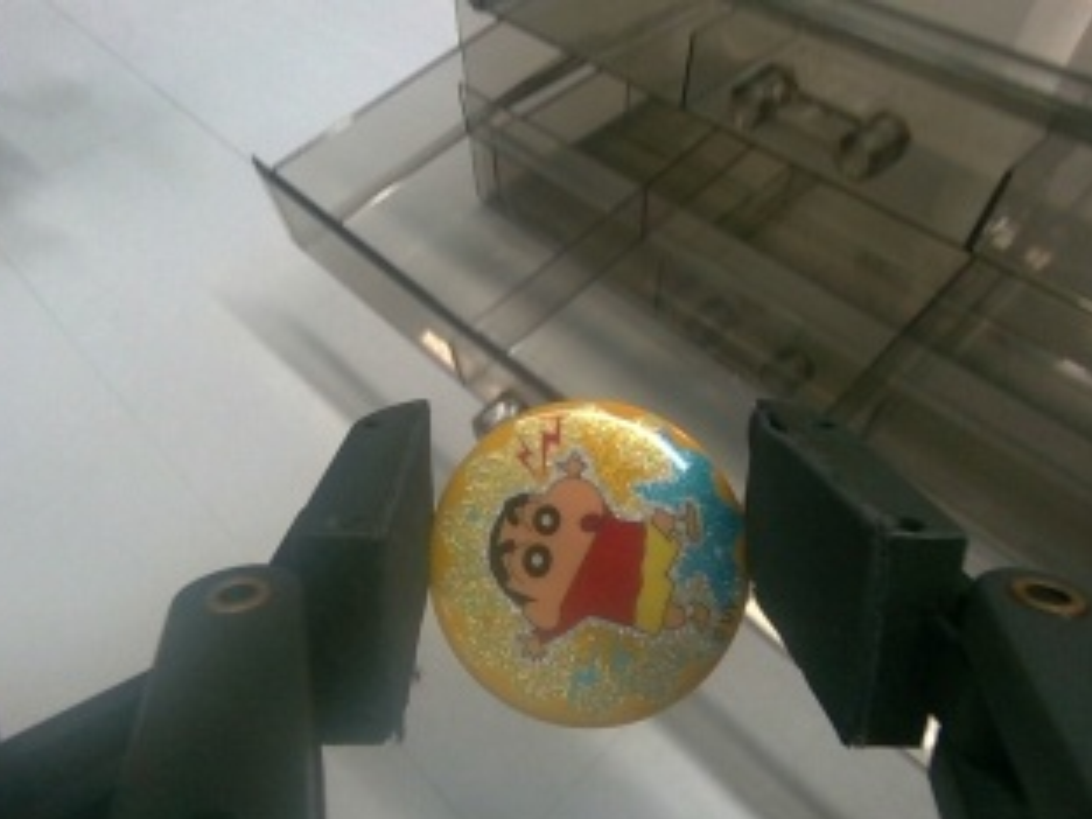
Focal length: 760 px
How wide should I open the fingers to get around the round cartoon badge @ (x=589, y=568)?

Roughly 0.036 m

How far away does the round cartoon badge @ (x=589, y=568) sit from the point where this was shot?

Roughly 0.086 m

